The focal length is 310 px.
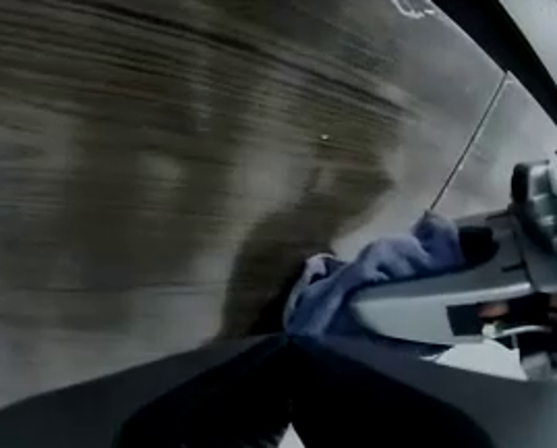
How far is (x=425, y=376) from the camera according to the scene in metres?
0.075

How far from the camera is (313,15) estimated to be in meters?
0.113

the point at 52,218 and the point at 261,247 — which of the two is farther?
the point at 261,247

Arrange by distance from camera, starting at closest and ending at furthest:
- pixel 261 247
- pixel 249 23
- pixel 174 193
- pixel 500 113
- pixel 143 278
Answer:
pixel 249 23, pixel 174 193, pixel 143 278, pixel 261 247, pixel 500 113

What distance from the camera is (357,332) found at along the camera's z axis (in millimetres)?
182

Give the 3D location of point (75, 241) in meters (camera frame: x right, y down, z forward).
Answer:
(-0.095, 0.010, 0.133)

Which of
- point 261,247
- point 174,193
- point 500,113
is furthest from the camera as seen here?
point 500,113

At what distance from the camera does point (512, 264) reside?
0.432ft

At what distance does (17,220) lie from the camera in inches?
4.51

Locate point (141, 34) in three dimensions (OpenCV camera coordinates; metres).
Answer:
(-0.049, -0.066, 0.094)

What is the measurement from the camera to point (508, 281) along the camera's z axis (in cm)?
12.4

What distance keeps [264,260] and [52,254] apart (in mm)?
116

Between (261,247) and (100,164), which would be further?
(261,247)

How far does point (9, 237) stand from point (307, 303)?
166 mm

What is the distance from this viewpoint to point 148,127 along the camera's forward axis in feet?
0.381

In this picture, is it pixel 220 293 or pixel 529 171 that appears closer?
pixel 529 171

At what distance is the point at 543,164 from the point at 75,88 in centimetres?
22.4

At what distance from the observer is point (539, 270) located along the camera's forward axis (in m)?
0.116

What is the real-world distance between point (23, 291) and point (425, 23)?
0.251 meters

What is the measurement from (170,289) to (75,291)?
0.052m

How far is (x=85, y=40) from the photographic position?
87 mm

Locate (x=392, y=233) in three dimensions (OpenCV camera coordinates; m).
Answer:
(0.089, 0.008, 0.238)
